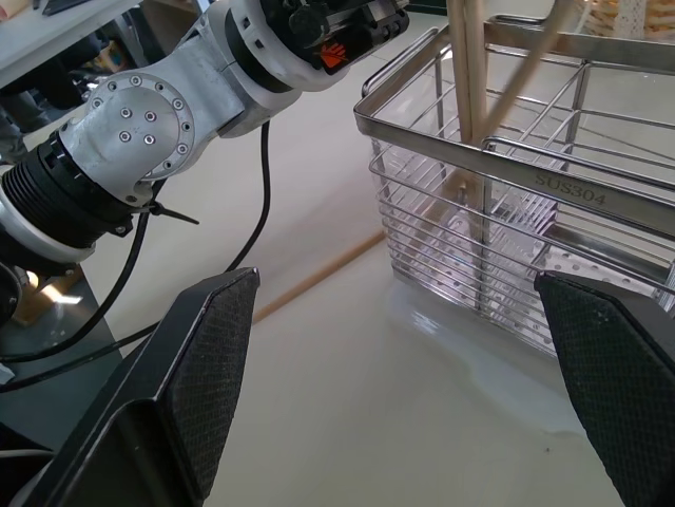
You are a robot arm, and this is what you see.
Would you say pixel x=631, y=444 is behind pixel x=463, y=268, depth-wise, from the camera's view? Answer yes or no.
Answer:
No
How much extra distance from the camera does pixel x=480, y=350 have compared with pixel x=660, y=385? Tell me briefly.
Answer:
7.4 inches behind.
Work out whether pixel x=581, y=194 or pixel x=172, y=102 is the more distant one. Answer in a sentence.
Answer:
Pixel x=172, y=102 is further.
Tell me how far into the scene pixel x=195, y=139 sits, measured from the camera. Answer in a sentence.
Answer:
It's about 8.8 inches away.
